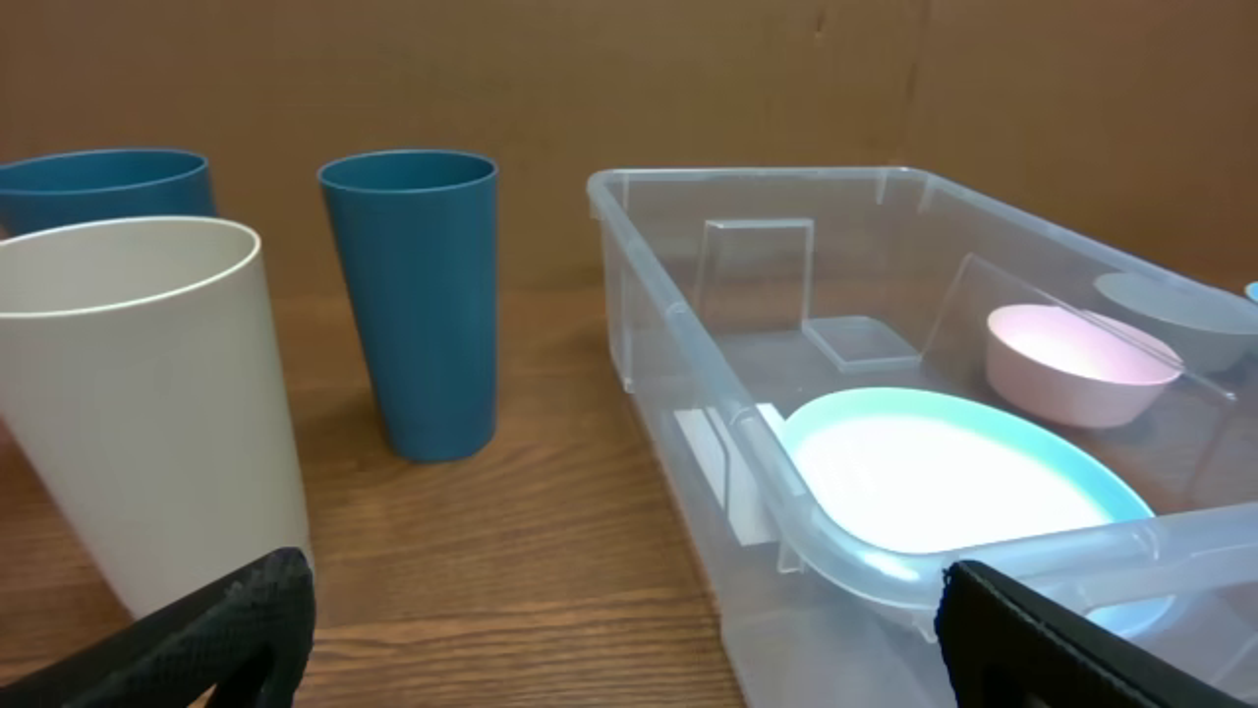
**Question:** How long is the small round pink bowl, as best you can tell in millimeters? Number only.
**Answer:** 112

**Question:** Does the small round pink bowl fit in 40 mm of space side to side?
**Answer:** no

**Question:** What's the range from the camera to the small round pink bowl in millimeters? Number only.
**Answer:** 364

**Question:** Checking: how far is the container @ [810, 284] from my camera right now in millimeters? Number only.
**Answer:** 526

